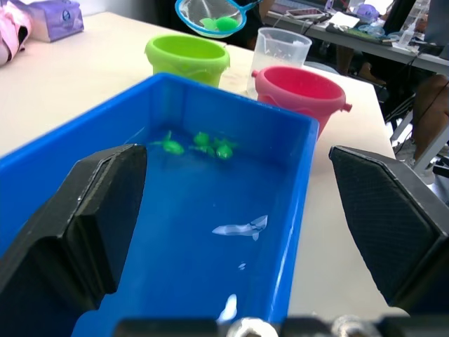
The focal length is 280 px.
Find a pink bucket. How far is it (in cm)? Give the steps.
Location: (306, 86)
Edges: (261, 71), (332, 112)
Size in the image = sqrt((332 - 261)^2 + (112 - 71)^2) = 82 px
Real size: about 10.3 cm
Depth = focal length * real size / size in the image = 280 * 10.3 / 82 = 35.2 cm
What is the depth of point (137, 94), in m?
0.274
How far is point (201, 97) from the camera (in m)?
0.310
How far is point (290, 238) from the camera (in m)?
0.157
